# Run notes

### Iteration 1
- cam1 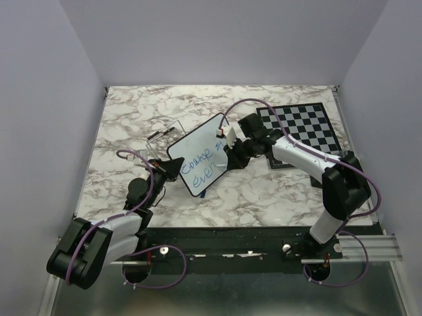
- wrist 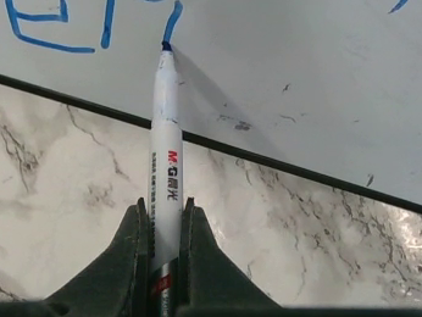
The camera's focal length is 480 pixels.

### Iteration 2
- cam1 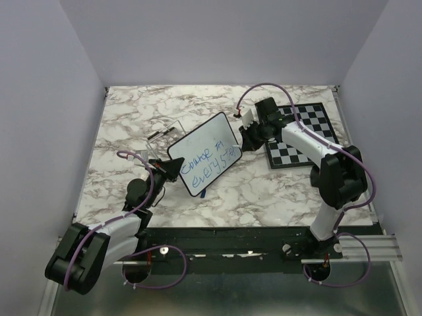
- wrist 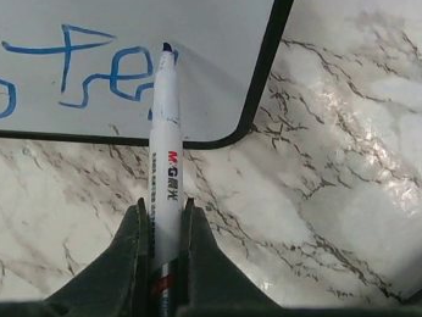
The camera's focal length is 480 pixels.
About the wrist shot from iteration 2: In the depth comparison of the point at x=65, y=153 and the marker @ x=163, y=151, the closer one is the marker @ x=163, y=151.
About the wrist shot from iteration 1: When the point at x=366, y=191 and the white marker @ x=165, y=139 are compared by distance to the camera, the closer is the white marker @ x=165, y=139.
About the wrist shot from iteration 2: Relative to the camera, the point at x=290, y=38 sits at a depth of 21 cm.
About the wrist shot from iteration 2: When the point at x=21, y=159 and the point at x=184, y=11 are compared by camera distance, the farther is the point at x=21, y=159.
